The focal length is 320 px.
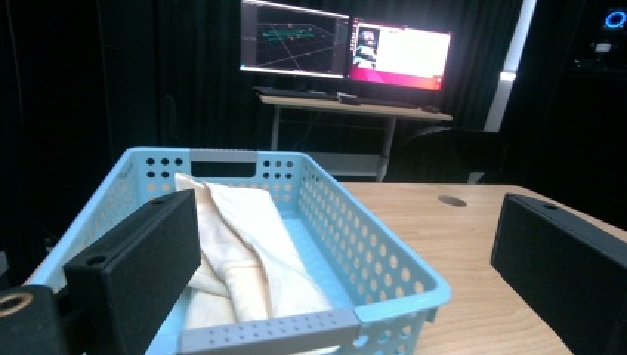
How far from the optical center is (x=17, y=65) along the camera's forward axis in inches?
39.36

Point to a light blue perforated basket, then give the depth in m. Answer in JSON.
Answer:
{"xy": [385, 259], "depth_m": 0.239}

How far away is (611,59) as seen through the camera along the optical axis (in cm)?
128.1

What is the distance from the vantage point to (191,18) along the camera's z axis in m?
1.854

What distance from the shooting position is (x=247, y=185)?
0.414 metres

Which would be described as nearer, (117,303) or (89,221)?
(117,303)

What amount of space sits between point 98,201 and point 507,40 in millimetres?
3019

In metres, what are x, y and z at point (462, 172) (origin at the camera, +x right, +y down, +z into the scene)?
(0.511, -0.019, 1.101)

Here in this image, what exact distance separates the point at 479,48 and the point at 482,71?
0.604ft

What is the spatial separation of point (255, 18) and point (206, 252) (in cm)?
165.1

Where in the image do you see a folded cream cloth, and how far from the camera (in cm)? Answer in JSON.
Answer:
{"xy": [244, 244], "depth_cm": 26.2}

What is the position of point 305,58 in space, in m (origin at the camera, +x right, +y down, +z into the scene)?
(-0.046, -0.669, 1.795)

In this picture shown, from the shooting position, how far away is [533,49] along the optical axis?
1441 mm

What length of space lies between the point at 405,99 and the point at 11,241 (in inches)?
83.57

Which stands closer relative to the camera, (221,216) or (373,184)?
(221,216)

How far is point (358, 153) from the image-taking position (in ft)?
7.420

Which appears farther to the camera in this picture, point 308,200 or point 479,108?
point 479,108

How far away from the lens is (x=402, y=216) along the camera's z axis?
1.575ft

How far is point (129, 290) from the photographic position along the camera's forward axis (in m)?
0.062
